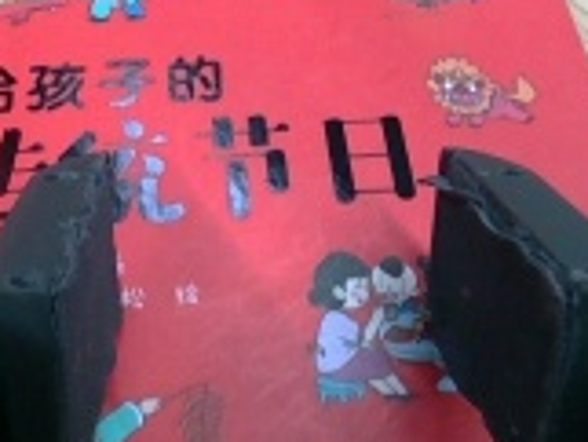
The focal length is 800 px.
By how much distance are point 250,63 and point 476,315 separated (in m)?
0.063

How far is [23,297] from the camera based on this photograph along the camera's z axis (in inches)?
2.60

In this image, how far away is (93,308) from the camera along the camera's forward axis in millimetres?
79

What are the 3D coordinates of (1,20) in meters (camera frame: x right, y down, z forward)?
(-0.051, -0.035, 0.131)

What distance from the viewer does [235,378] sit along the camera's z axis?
0.105 metres

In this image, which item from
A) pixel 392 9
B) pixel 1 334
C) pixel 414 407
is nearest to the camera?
pixel 1 334

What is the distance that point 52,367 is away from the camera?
0.068 metres

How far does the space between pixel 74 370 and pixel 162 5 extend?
8.1 cm

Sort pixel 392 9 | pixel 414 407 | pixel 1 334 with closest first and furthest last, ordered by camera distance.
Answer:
pixel 1 334
pixel 414 407
pixel 392 9

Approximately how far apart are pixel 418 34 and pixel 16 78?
68 millimetres

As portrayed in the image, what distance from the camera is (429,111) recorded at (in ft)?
0.421

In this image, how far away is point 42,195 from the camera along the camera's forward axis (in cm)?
8.2

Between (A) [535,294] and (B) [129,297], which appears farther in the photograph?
(B) [129,297]

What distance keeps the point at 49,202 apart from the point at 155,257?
33 mm

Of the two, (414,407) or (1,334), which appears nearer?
(1,334)

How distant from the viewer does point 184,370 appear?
0.105m

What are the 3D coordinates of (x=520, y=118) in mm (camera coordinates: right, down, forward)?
(35, -16, 129)

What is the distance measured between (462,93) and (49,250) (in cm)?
8.0

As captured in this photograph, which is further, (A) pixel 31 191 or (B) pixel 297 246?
(B) pixel 297 246

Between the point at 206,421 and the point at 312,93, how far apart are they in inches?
2.16

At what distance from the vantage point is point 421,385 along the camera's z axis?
107 millimetres

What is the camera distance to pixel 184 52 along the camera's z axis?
130 millimetres

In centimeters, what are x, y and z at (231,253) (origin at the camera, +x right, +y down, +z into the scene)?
(-0.9, 0.5, 11.4)
